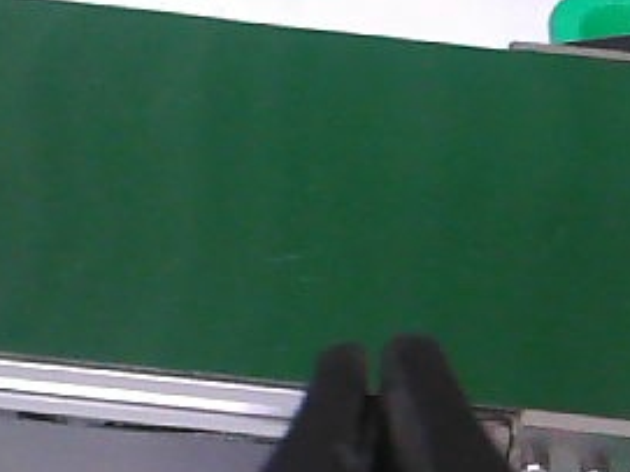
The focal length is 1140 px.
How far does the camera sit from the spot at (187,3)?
51.3 centimeters.
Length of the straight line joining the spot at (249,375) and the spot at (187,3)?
roughly 26.5 centimeters
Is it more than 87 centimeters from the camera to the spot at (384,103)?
no
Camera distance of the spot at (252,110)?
Depth: 36.1 centimeters.
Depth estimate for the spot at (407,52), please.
The spot at (407,52) sits about 38.5 centimeters away.
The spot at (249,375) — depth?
Somewhere near 29.1 centimeters.
